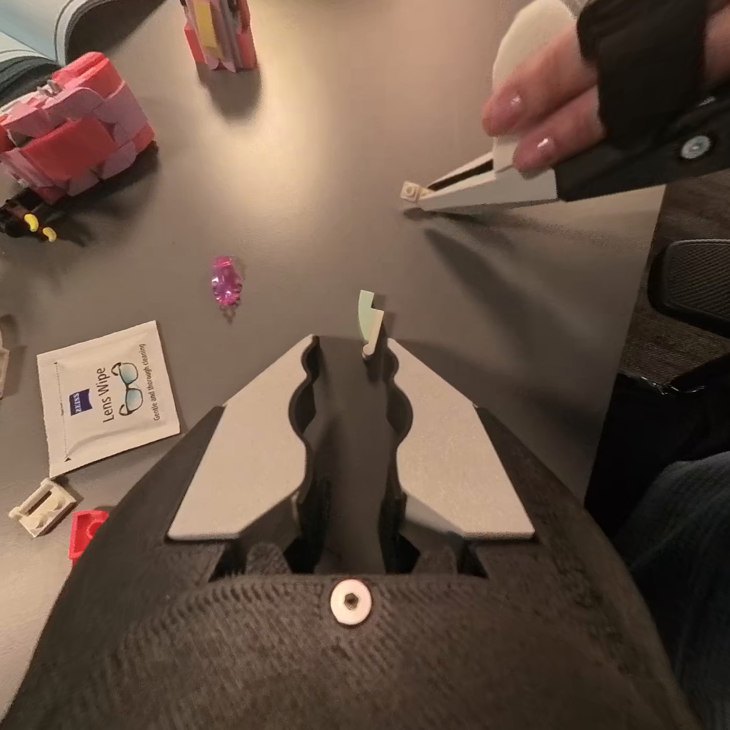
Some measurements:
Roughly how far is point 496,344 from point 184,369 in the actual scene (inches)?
5.7
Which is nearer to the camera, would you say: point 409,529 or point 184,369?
point 409,529
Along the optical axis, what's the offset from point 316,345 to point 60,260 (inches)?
1.0
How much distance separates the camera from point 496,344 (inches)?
6.3
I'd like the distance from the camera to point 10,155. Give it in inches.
5.6
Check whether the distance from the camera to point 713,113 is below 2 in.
no
